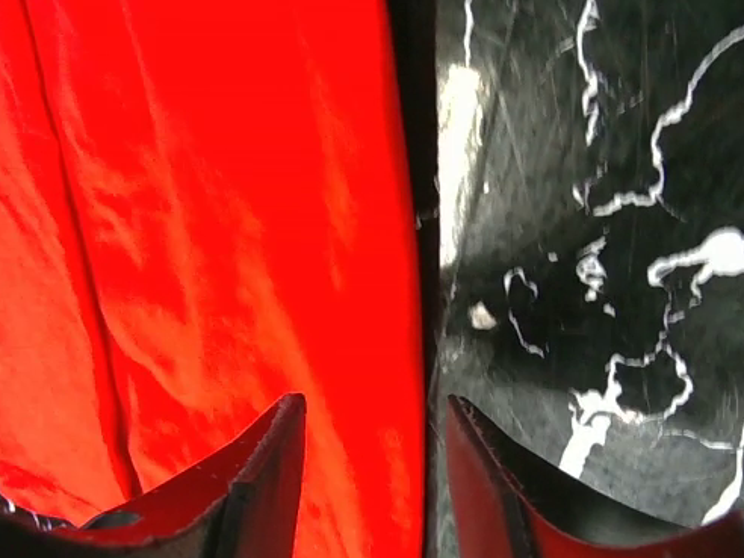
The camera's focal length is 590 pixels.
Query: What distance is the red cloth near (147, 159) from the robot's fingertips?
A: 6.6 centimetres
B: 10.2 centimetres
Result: B: 10.2 centimetres
